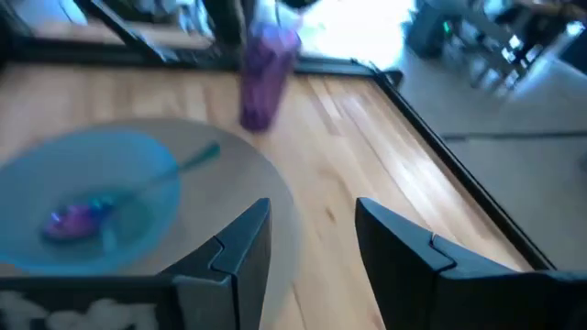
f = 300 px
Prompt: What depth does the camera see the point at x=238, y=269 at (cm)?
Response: 6.1cm.

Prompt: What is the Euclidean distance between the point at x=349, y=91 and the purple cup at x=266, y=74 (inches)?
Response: About 12.0in apart.

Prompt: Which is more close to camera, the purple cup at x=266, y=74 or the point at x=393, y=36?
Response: Looks like the purple cup at x=266, y=74.

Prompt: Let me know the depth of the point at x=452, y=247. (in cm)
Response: 6.8cm or so.

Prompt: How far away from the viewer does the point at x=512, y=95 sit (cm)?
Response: Maybe 307.4cm.

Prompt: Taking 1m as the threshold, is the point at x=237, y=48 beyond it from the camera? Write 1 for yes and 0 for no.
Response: 0

